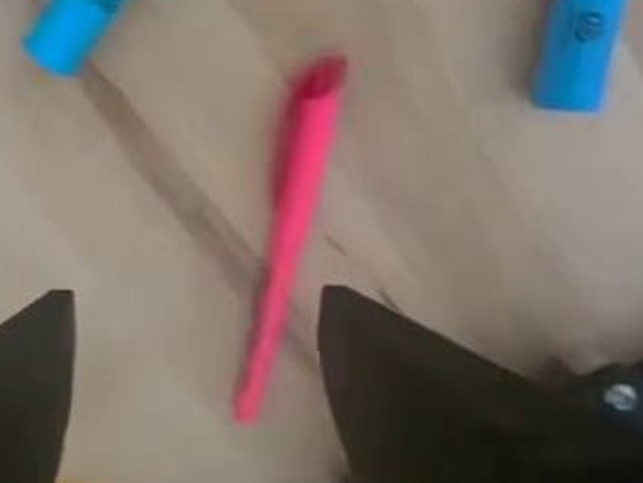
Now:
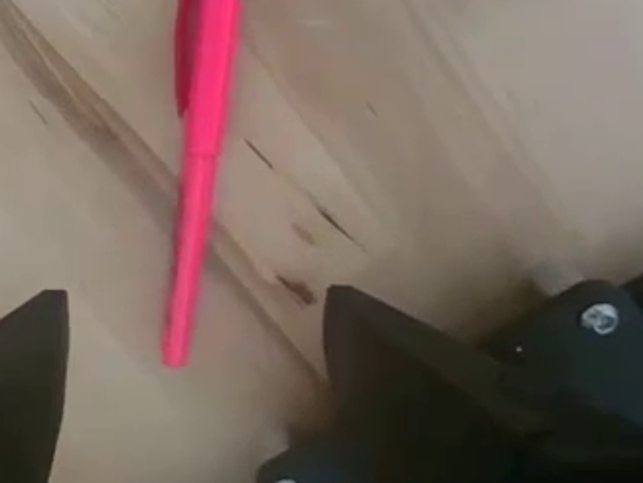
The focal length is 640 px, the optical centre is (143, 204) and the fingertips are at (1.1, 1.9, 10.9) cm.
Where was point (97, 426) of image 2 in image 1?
[169, 472]
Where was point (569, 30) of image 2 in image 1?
[600, 155]
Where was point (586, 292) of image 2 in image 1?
[609, 373]
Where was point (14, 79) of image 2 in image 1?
[129, 177]
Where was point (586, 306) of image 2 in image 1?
[608, 385]
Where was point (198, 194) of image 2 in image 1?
[282, 280]
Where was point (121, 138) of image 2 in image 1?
[217, 230]
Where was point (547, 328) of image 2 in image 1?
[576, 403]
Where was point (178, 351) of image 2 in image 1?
[250, 409]
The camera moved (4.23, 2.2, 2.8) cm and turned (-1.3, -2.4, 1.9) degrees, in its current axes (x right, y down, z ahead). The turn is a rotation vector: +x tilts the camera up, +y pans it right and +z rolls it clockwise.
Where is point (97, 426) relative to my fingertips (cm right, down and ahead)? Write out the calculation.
In image 1: (169, 472)
Lens distortion: small
Without the rotation = (169, 472) rotated by (1.3, 2.4, -1.9) degrees = (204, 454)
Parallax in x = 204 - 97 = 107 px
Pixels from centre = 204 - 143 = 61 px
Depth = (focal length * move right - pixels from centre * move ahead) / parallax = (640 * 4.23 - 61 * 2.8) / 107 = (2707.2 - 170.8) / 107 = 2536.4 / 107 = 23.7 cm
Right of the camera = (x - centre x) * depth / focal length = (97 - 143) * 23.7 / 640 = -1.7 cm
Down from the camera = (y - centre y) * depth / focal length = (426 - 204) * 23.7 / 640 = 8.2 cm
Offset = (right, down, depth) - fingertips = (-1.7, 8.2, 23.7) - (1.1, 1.9, 10.9) = (-2.8, 6.3, 12.8) cm
Is that point where the fingertips would close? no
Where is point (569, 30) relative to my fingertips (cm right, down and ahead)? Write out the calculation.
In image 1: (600, 155)
Lens distortion: small
Without the rotation = (600, 155) rotated by (1.3, 2.4, -1.9) degrees = (641, 122)
Parallax in y = 122 - 30 = 92 px
Pixels from centre = 122 - 204 = -82 px
Depth = (focal length * move down - pixels from centre * move ahead) / parallax = (640 * 2.2 - (-82) * 2.8) / 92 = (1408 - (-229.6)) / 92 = 1637.6 / 92 = 17.8 cm
Right of the camera: about 12.0 cm
Down from the camera: about -4.9 cm
Offset = (right, down, depth) - fingertips = (12.0, -4.9, 17.8) - (1.1, 1.9, 10.9) = (10.9, -6.8, 6.9) cm
Is that point where the fingertips would close? no
